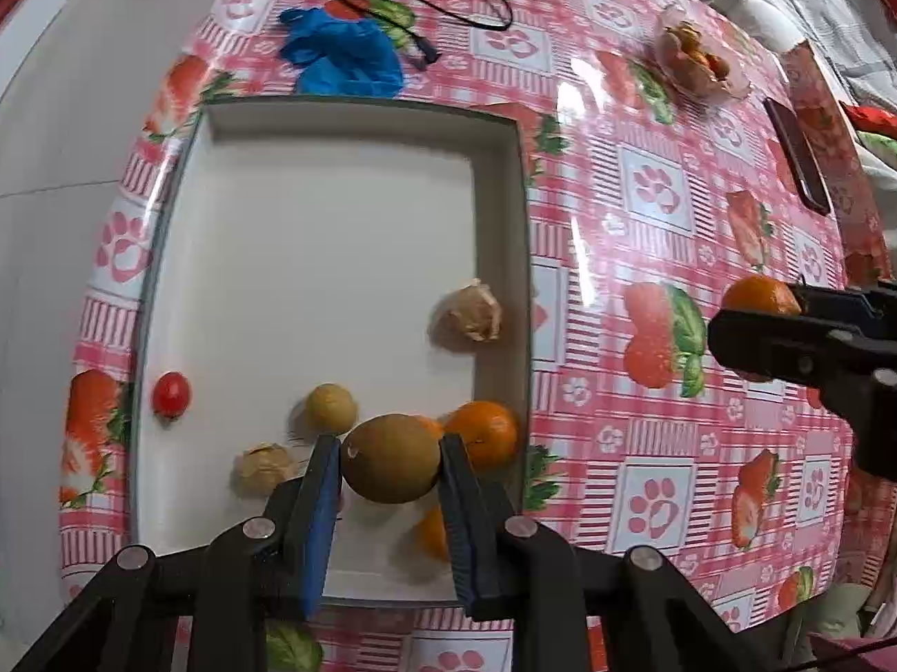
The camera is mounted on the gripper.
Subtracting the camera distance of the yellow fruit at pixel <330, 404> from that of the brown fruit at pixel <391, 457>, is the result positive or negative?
Negative

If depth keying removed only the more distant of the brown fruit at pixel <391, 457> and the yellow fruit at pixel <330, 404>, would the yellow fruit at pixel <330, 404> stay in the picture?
No

